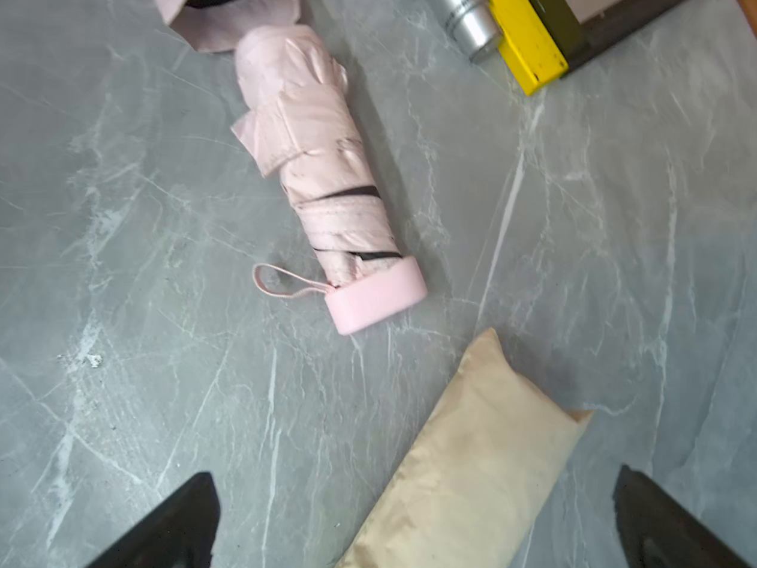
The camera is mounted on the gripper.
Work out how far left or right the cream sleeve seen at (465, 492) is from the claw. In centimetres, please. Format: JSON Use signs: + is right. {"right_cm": 2.2}
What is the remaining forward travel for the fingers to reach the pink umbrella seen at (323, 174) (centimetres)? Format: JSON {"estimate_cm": 14.4}
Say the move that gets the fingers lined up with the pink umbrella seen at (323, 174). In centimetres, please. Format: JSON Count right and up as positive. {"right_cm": -5.2, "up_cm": 3.5}
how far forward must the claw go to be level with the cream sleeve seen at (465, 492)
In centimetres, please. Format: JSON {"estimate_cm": 7.2}
